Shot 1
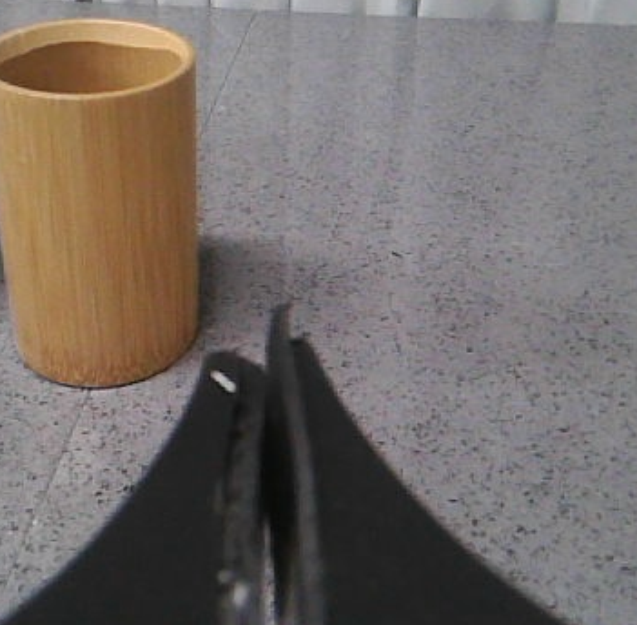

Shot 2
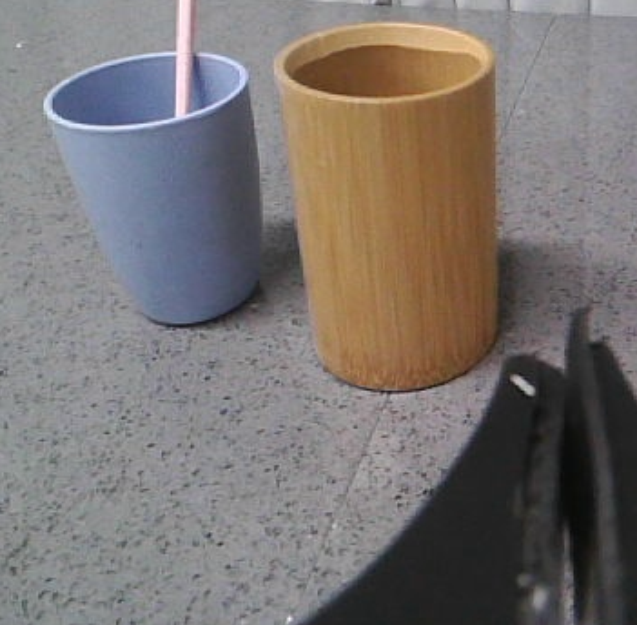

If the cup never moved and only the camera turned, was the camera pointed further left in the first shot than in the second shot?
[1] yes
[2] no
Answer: 2
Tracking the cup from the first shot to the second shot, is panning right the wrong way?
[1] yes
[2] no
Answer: 2
